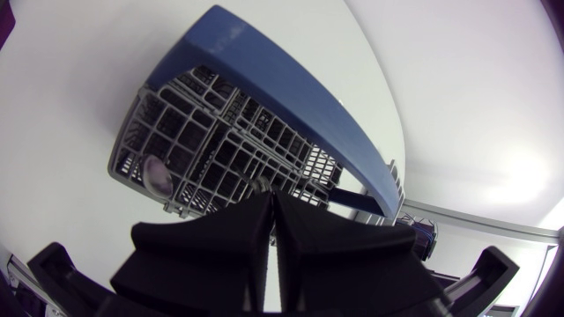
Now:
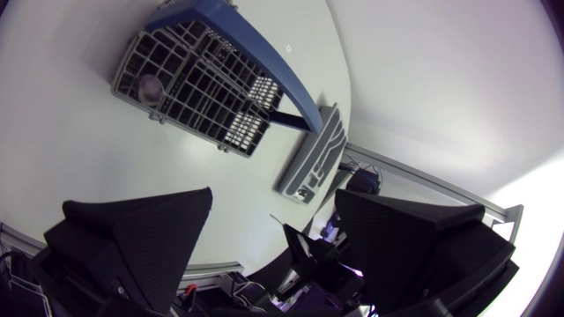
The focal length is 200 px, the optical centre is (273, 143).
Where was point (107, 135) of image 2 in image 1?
[128, 207]
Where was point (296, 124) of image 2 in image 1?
[365, 207]
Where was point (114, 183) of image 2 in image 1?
hidden
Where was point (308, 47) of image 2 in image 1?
[360, 100]
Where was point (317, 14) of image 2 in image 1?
[364, 61]
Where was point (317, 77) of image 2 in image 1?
[372, 133]
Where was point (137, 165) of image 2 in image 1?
hidden
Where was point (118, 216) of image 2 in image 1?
on the gripper
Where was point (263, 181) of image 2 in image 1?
hidden
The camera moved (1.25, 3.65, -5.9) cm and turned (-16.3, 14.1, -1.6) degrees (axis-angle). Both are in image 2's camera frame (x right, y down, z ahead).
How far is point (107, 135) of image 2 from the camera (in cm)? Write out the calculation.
Same point in image 1: (128, 207)
Lens distortion: too large to triangulate
Depth by eye ≈ 21.7 cm
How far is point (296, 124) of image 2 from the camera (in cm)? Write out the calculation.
Same point in image 1: (365, 207)
Lens distortion: too large to triangulate
Depth by eye ≈ 26.9 cm
